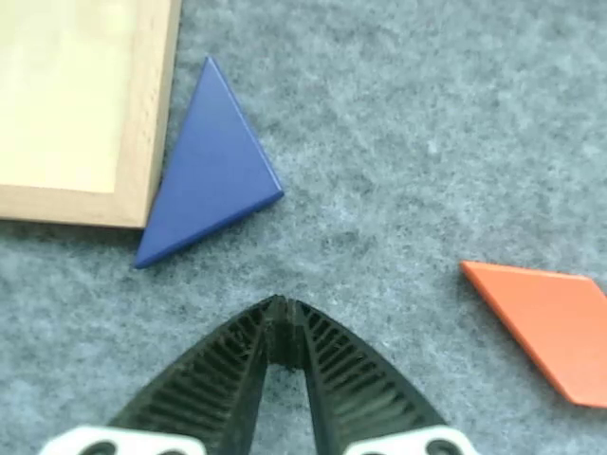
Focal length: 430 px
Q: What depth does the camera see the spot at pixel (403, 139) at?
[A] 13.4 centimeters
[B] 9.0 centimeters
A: [A]
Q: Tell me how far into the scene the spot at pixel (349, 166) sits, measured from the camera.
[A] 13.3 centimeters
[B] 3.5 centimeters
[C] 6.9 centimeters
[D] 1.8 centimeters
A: [A]
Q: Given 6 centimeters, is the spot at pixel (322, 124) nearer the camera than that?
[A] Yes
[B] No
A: [B]
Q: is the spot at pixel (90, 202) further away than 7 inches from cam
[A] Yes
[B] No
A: [B]
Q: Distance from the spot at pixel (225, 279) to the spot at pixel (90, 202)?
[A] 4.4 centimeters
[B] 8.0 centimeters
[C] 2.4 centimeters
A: [A]
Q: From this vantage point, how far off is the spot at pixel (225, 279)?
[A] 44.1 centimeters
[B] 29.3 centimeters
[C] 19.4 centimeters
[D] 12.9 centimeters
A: [D]
